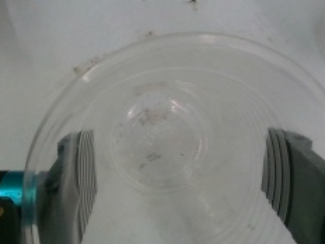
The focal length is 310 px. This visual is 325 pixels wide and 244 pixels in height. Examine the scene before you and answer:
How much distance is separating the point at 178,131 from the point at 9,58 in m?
0.161

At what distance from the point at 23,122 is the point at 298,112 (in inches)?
8.35

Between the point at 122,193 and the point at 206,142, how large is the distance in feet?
0.233

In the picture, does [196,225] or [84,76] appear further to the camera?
[84,76]

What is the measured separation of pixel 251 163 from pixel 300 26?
0.423ft

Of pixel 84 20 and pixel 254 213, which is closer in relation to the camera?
pixel 254 213

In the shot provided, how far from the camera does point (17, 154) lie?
226 mm

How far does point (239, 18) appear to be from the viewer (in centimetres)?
26.8

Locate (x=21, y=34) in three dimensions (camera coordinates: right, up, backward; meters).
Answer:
(-0.126, 0.078, -0.269)

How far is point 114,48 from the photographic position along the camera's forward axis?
260mm

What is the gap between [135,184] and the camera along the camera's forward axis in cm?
21.5

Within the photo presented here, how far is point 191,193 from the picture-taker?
212mm

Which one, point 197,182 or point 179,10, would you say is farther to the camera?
point 179,10

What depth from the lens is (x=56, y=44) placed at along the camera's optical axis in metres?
0.264

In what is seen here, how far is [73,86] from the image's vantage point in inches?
9.54

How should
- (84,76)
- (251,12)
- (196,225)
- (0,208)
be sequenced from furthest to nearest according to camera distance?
(251,12), (84,76), (196,225), (0,208)

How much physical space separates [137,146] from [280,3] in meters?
0.177

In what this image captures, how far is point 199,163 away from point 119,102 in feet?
0.252

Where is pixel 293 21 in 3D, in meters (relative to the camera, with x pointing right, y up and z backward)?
(0.110, 0.084, -0.265)

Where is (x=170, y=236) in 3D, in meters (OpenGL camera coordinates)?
(0.005, -0.077, -0.201)

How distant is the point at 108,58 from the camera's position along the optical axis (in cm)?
25.2

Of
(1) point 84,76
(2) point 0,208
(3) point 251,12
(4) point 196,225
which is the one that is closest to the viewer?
(2) point 0,208

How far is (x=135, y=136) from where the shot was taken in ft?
0.750
